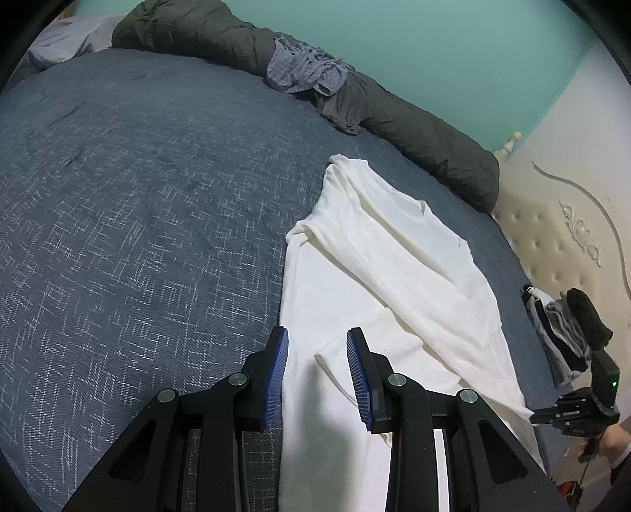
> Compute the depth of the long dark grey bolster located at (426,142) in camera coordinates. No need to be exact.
approx. 31 inches
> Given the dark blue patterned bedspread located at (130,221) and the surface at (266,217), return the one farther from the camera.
the surface at (266,217)
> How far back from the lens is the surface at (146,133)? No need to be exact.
approx. 8 inches
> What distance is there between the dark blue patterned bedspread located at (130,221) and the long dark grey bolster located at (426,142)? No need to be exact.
approx. 38 inches
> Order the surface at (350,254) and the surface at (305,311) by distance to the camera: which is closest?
the surface at (305,311)
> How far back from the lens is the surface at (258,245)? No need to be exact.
approx. 8 inches
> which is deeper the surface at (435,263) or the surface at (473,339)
the surface at (435,263)
